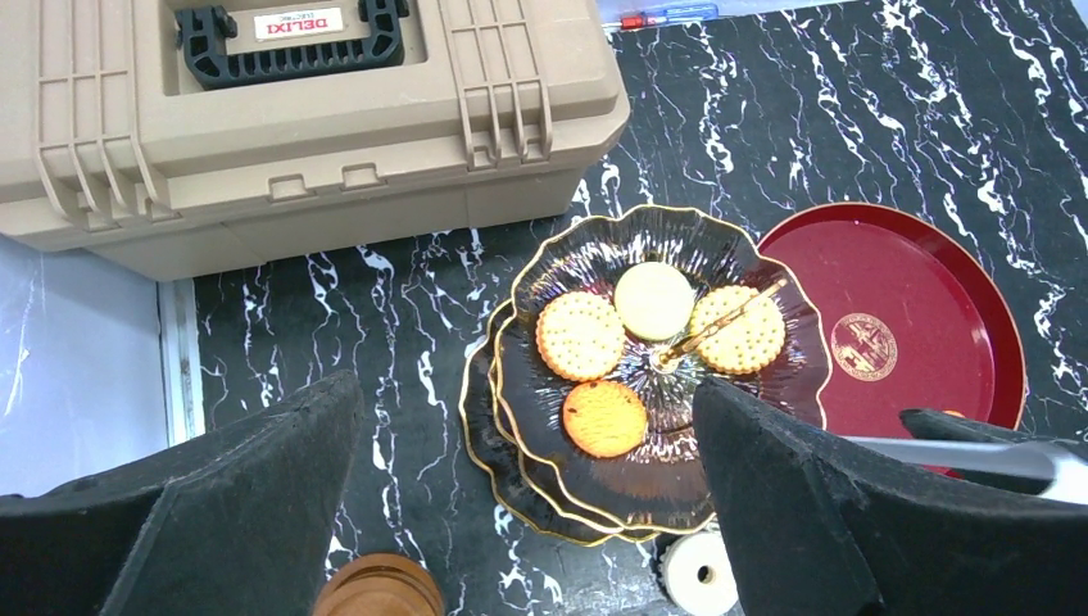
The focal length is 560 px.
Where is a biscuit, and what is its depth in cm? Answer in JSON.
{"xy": [602, 404], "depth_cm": 28.8}
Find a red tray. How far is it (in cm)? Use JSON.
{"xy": [919, 327], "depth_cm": 57.6}
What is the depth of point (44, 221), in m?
0.348
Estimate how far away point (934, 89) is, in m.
0.664
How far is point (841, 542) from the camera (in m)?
0.079
